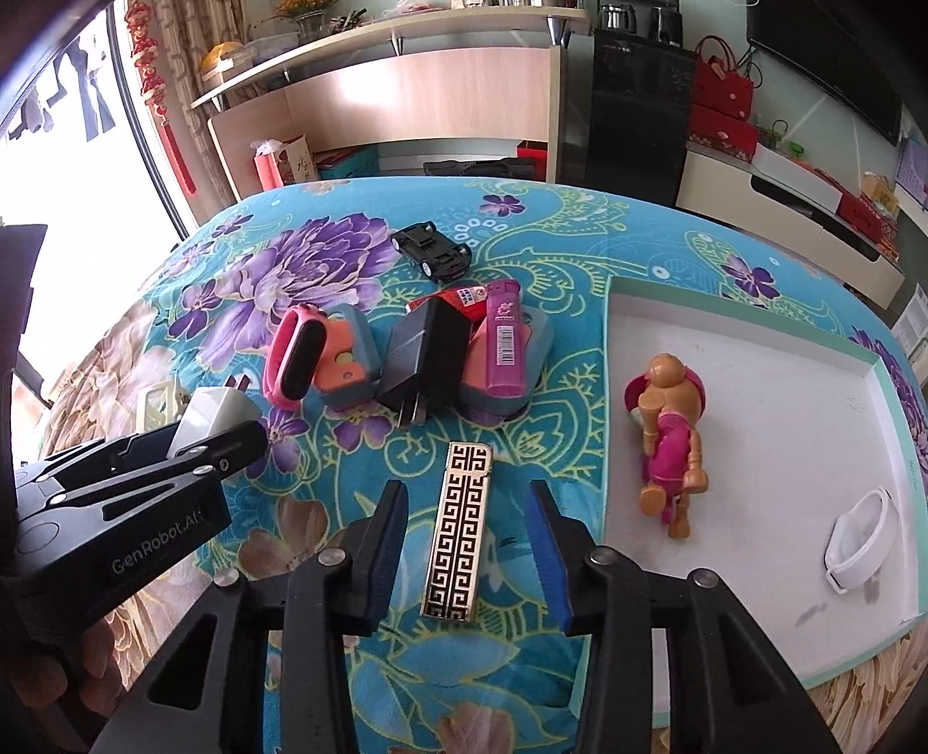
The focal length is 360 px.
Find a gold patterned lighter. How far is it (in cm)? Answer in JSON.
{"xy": [449, 598], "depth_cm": 12.1}
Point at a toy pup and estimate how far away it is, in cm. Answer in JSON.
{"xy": [671, 391], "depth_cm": 13.7}
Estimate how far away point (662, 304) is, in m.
0.200
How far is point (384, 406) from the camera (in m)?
0.179
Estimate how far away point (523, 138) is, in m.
1.072
